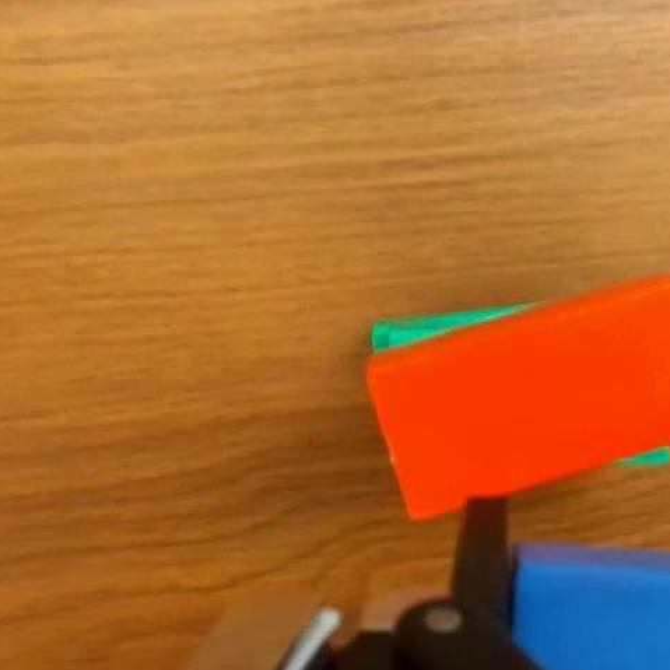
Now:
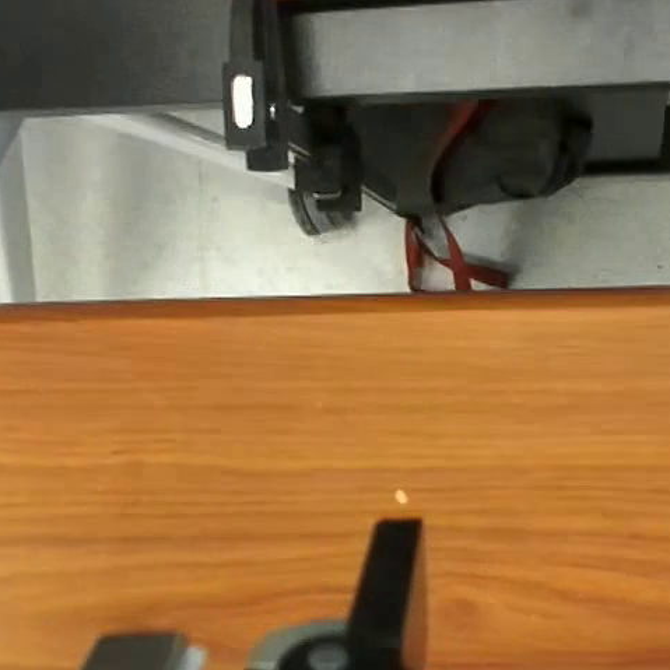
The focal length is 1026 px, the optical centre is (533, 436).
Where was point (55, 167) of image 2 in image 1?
out of view
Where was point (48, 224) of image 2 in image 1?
out of view
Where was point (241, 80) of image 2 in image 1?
out of view
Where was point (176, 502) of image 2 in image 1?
out of view
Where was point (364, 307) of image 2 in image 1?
out of view
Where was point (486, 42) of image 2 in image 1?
out of view
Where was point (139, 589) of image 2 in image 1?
out of view
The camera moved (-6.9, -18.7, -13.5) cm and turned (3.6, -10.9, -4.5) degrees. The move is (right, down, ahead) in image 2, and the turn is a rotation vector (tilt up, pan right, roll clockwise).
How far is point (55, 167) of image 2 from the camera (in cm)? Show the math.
Same point in image 1: out of view, so can't triangulate
Depth ~ 124.6 cm
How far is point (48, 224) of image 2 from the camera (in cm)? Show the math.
Same point in image 1: out of view, so can't triangulate
Depth ~ 125.1 cm
